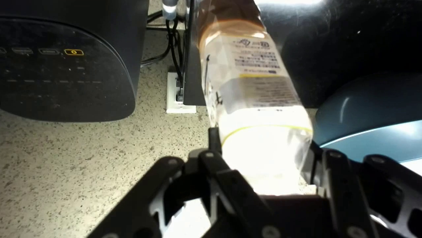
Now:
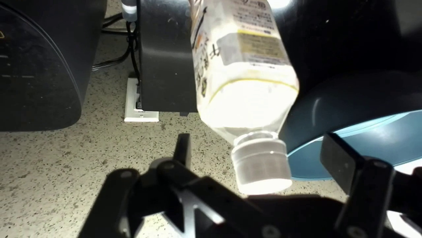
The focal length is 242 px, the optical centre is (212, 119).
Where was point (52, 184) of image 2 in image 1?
[112, 166]
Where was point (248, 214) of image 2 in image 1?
on the gripper
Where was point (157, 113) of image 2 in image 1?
[194, 106]
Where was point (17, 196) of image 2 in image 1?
[86, 175]
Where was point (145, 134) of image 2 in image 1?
[185, 123]
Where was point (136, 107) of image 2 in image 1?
[176, 99]
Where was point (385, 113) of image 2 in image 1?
[407, 120]
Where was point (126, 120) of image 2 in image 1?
[167, 111]
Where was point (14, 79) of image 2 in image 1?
[86, 84]
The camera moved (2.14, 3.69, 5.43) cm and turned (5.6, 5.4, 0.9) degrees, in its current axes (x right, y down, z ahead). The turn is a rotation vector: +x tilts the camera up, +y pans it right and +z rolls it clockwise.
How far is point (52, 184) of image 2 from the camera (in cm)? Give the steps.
Same point in image 1: (112, 166)
Lens distortion: small
With the camera's turn undone = (112, 166) rotated by (-5.6, -5.4, -0.9) degrees = (82, 196)
Shift in x = 82 − 52 = 30 px
Pixels from centre = 82 − 212 = -130 px
Depth = (focal length × move right − pixels from centre × move ahead) / shift = (242 × 2.14 − (-130) × 5.43) / 30 = (517.88 − (-705.9)) / 30 = 1223.78 / 30 = 40.8 cm
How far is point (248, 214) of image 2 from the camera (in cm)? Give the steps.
Same point in image 1: it moves with the camera, so can't triangulate
Depth ≈ 7.6 cm
